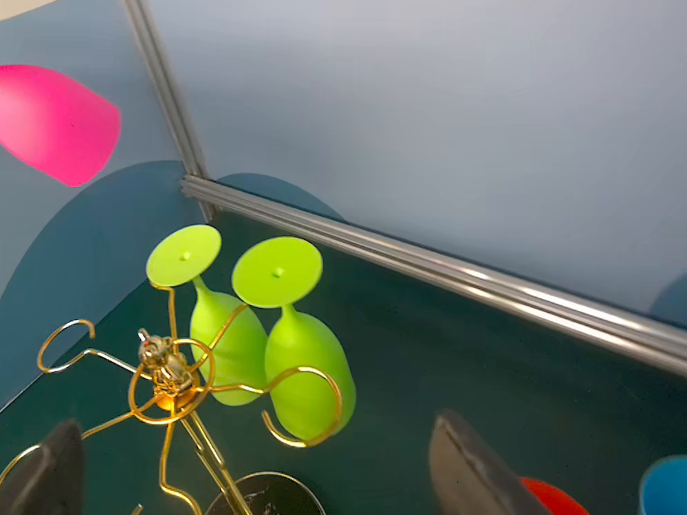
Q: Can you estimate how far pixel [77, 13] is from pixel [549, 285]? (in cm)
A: approx 82.2 centimeters
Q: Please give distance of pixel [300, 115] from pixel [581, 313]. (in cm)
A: I'd say 43.9 centimeters.
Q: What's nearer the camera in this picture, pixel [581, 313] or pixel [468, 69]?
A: Pixel [468, 69] is closest.
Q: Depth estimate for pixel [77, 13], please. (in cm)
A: I'd estimate 67.4 centimeters.
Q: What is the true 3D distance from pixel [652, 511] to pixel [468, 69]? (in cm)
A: 39.2 centimeters or so.
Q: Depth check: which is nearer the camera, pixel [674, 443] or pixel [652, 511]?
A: I'd say pixel [652, 511].
